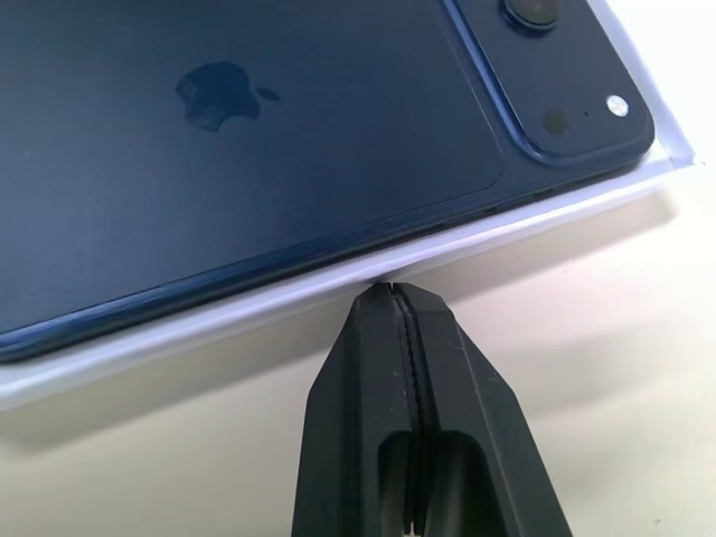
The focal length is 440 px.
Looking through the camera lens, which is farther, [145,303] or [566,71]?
[566,71]

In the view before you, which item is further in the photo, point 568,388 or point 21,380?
point 568,388

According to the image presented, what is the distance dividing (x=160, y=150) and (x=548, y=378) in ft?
0.34

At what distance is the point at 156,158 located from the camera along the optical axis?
0.08 m

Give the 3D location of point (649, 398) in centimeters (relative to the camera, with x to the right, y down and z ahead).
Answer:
(7.7, 3.4, 11.3)

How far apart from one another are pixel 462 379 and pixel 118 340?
0.198 ft

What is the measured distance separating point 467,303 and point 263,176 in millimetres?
61

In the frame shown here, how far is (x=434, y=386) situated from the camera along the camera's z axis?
6.3 cm

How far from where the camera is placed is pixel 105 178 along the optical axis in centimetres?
8.1

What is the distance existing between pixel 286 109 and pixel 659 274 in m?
0.11

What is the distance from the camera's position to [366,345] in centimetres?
6.9

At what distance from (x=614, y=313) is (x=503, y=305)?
0.106 feet

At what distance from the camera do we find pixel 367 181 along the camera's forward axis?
89 millimetres

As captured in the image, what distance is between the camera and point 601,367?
115 mm

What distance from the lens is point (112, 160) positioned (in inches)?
3.25

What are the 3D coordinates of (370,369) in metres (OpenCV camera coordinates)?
(0.003, 0.015, 0.065)

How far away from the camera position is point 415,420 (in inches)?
2.38

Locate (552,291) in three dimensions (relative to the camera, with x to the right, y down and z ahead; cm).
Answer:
(5.4, 0.7, 11.9)

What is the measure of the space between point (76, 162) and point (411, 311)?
6.8cm

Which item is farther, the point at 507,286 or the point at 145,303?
the point at 507,286

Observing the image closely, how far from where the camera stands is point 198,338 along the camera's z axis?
0.09 meters
